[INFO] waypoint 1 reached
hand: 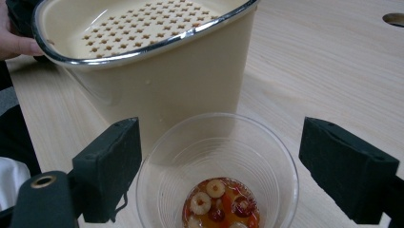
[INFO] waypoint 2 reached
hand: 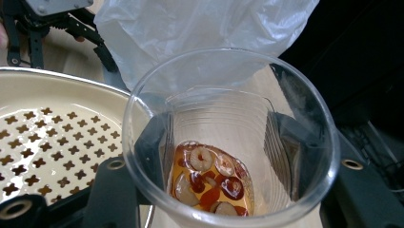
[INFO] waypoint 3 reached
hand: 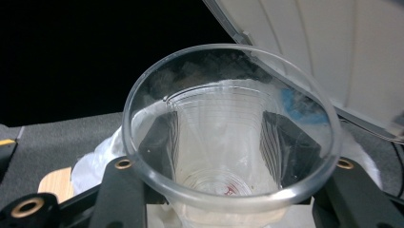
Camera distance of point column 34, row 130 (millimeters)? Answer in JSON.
{"estimate_mm": 1296}
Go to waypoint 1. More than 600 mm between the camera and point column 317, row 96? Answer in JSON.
{"estimate": false}
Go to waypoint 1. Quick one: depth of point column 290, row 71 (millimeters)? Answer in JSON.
{"estimate_mm": 271}
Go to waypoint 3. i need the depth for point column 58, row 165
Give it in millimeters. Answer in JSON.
{"estimate_mm": 1121}
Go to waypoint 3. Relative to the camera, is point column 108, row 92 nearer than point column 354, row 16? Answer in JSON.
{"estimate": false}
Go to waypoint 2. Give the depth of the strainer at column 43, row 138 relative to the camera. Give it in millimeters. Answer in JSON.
{"estimate_mm": 158}
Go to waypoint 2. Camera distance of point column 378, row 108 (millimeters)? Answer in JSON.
{"estimate_mm": 1625}
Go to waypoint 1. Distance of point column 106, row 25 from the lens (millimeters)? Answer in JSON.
{"estimate_mm": 179}
